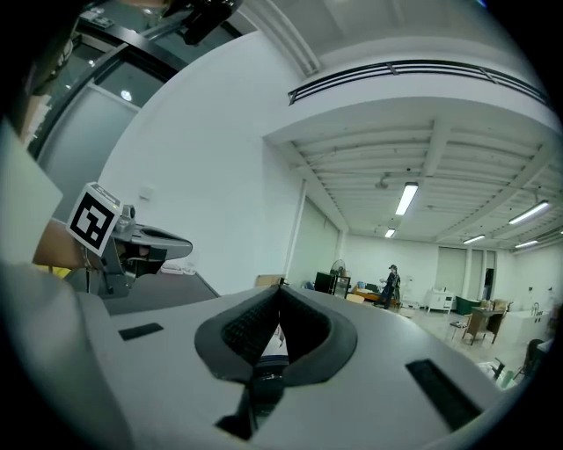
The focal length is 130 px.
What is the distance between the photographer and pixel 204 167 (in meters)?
1.034

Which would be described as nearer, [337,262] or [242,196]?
[242,196]

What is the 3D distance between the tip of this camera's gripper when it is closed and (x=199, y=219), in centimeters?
118.1

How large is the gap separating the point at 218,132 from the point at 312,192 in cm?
218.9

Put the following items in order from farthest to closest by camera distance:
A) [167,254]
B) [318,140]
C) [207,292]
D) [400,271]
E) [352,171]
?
[400,271], [352,171], [318,140], [207,292], [167,254]

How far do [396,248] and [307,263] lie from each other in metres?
3.932

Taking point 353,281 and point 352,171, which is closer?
point 352,171

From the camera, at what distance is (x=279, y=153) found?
180.8 centimetres

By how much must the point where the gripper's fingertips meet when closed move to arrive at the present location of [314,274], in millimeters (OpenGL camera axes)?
(935, -1410, -3397)

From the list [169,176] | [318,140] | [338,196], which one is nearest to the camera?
[169,176]

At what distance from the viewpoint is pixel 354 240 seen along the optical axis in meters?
5.110

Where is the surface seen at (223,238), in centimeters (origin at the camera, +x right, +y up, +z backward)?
(-57.9, -16.1, -124.8)

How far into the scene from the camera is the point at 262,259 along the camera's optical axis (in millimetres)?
1703

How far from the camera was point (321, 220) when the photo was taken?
12.025ft

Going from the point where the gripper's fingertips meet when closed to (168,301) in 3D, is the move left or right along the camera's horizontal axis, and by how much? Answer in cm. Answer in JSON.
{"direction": "left", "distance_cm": 38.1}

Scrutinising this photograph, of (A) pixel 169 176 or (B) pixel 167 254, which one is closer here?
(B) pixel 167 254

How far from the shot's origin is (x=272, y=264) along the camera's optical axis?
1.869 m

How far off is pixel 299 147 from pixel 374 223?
12.243 ft

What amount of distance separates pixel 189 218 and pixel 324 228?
355.4 centimetres

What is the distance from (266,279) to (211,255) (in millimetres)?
876

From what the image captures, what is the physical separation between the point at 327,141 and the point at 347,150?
1.064ft

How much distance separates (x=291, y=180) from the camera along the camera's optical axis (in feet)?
6.895

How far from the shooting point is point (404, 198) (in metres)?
1.679

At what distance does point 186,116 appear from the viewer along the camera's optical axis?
812mm

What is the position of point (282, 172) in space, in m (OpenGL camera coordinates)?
(0.023, 0.744, -1.905)

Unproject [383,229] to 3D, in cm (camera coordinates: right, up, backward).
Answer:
(359.8, -26.2, -400.9)

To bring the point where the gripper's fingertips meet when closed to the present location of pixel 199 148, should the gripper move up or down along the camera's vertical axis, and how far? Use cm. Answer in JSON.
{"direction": "up", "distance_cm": 70.8}
